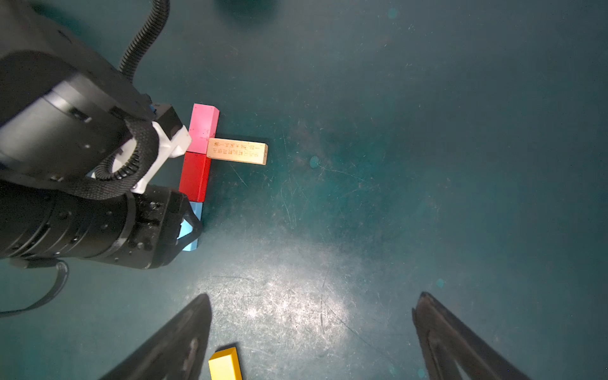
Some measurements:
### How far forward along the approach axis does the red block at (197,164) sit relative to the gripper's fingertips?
Estimated 20.2cm.

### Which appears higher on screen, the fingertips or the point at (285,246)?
The point at (285,246) is higher in the photo.

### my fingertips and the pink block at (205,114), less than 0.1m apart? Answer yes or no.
no

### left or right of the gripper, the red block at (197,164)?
Going by the photo, left.

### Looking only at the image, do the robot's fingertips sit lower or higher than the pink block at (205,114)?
In the image, the robot's fingertips appear lower than the pink block at (205,114).

